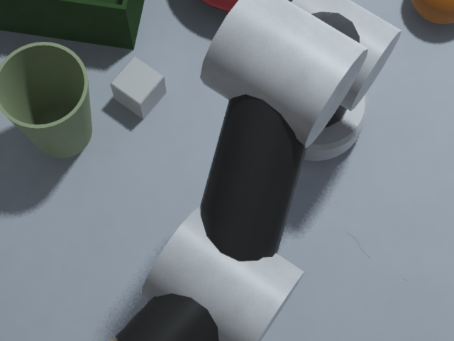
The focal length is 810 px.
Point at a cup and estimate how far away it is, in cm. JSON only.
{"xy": [47, 97], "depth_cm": 73.1}
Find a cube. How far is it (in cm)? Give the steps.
Location: (138, 87)
Edge pixels: (120, 72), (157, 102)
Size in the image = √((157 - 120)² + (102 - 72)²) = 48 px
Physical size ≈ 4.5 cm
Depth = focal length · physical size / size in the image = 810 · 4.5 / 48 = 75.9 cm
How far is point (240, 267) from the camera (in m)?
0.48
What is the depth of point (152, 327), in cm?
47.8
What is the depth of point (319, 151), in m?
0.71
